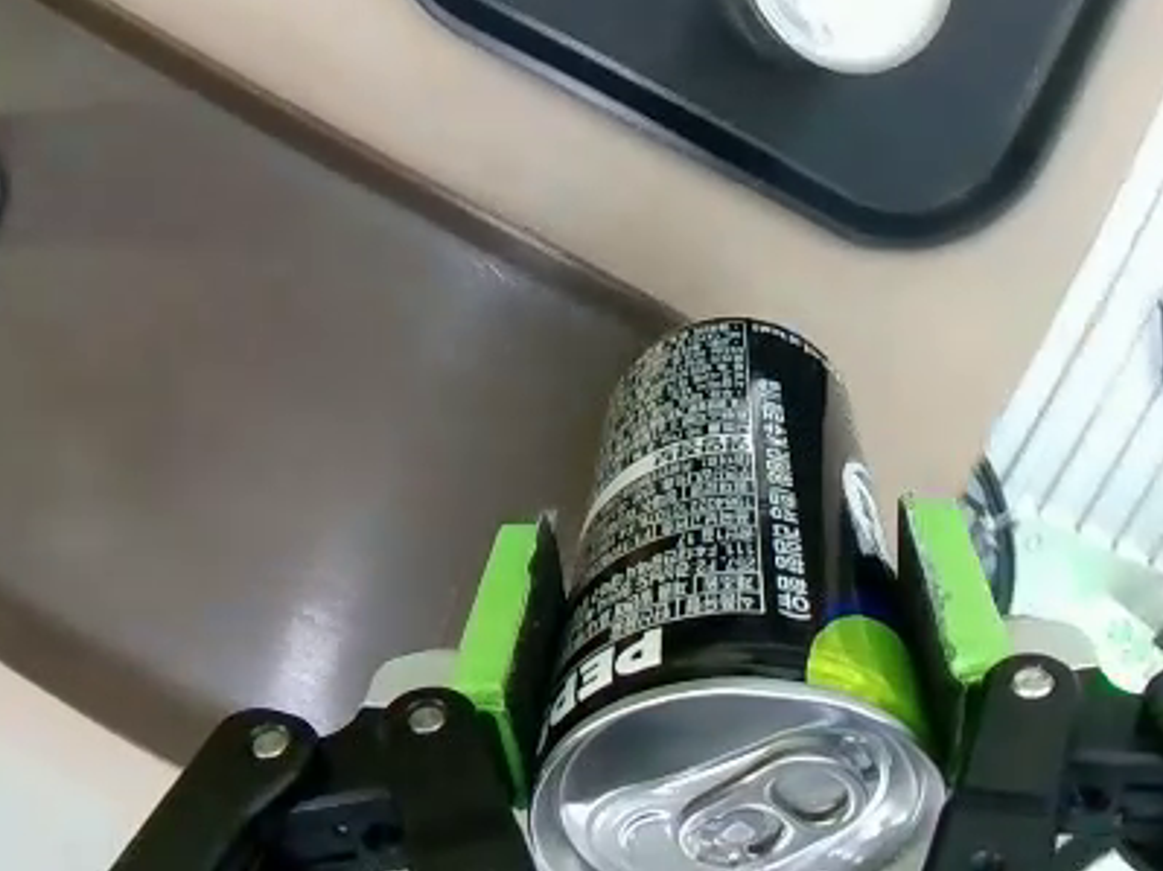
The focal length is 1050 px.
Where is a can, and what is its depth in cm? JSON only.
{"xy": [733, 767], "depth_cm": 10.3}
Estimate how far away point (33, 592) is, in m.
0.383
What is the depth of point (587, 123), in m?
0.375
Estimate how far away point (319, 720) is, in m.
0.409
